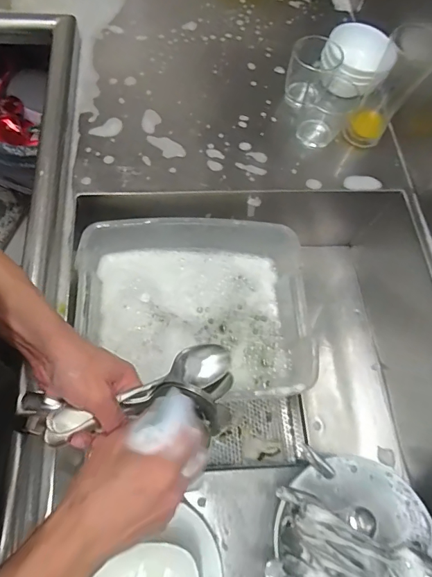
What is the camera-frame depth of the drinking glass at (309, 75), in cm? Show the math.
Edge pixels: (328, 38), (284, 93)
True size across the line of sight ≈ 11.8 cm
Size in pixels = √((328 − 284)² + (93 − 38)²) = 70 px
Focal length ≈ 420 px
Distance = focal length × true size / size in pixels = 420 × 11.8 / 70 = 70.8 cm
